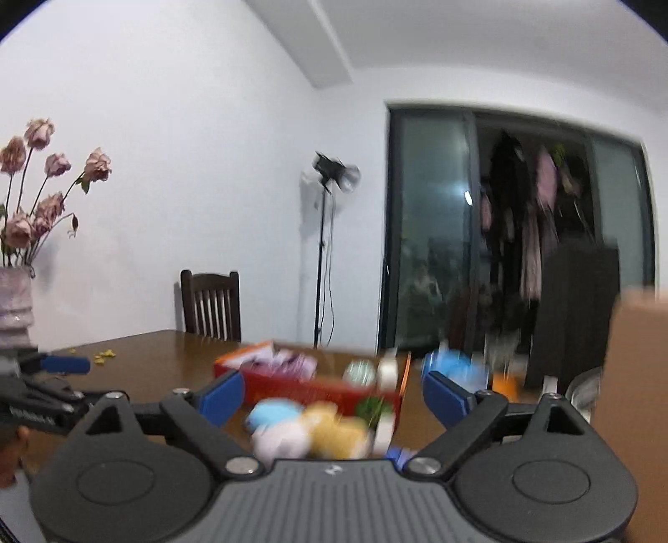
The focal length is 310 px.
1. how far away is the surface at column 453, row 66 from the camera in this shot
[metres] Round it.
Approximately 1.80 m.
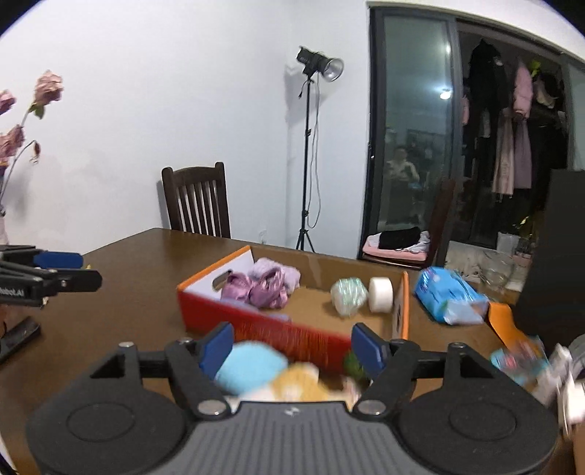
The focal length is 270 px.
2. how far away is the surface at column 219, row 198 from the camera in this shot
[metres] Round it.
Approximately 1.27 m.
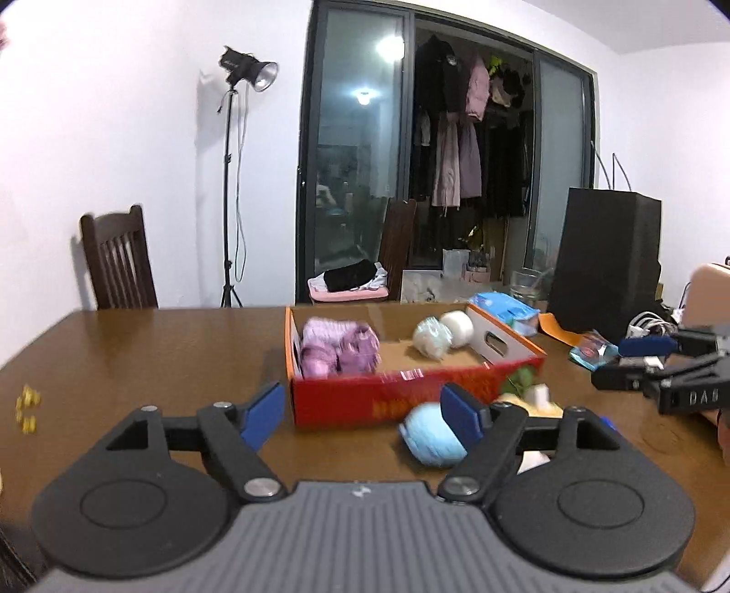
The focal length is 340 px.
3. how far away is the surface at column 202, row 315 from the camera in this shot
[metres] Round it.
Approximately 0.66 m.
